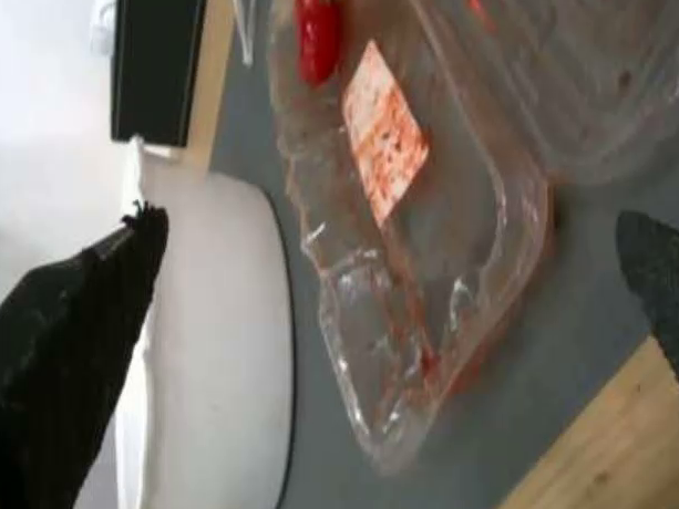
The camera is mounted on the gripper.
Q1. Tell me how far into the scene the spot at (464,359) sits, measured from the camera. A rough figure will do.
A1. Around 0.18 m

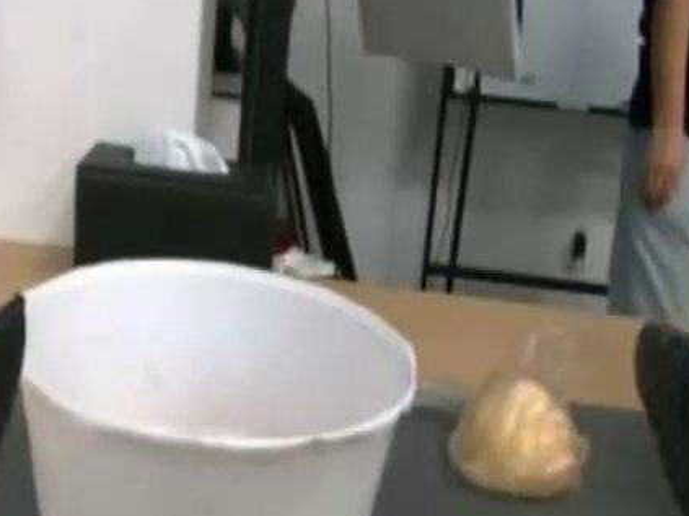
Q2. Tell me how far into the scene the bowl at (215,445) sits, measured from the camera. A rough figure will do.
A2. Around 0.34 m

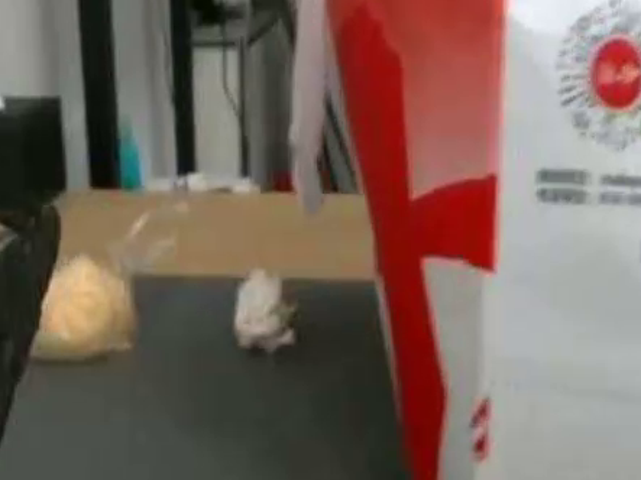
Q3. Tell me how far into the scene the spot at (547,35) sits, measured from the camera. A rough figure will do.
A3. Around 0.28 m

